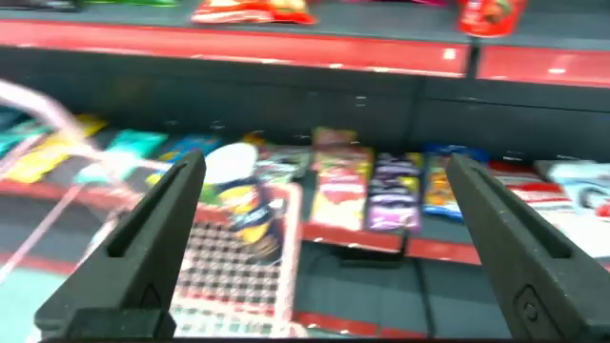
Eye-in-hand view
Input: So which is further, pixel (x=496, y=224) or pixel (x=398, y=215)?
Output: Pixel (x=398, y=215).
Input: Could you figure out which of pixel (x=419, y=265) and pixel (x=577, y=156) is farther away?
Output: Pixel (x=419, y=265).
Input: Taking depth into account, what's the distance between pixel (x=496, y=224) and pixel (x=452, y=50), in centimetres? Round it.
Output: 36cm.
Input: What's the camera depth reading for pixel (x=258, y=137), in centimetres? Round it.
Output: 92cm.
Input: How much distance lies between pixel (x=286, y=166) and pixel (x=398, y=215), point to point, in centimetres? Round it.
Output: 29cm.
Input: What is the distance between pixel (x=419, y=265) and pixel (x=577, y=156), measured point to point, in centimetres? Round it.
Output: 53cm.
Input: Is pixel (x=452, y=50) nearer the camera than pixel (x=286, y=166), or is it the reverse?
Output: Pixel (x=452, y=50).
